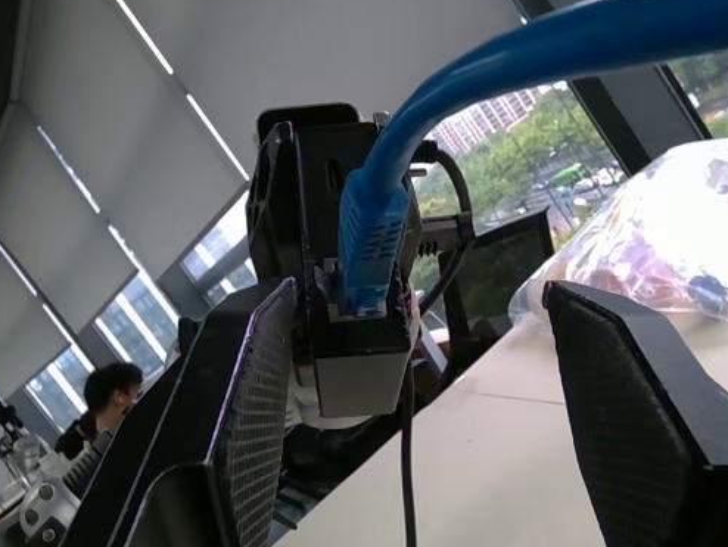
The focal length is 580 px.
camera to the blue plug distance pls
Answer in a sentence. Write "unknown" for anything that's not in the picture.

From the lens, the blue plug is about 9.0 cm away.

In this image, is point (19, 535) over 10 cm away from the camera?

Yes

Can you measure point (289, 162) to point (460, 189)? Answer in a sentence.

A string stretched from point (289, 162) to point (460, 189) would measure 12.0 cm.

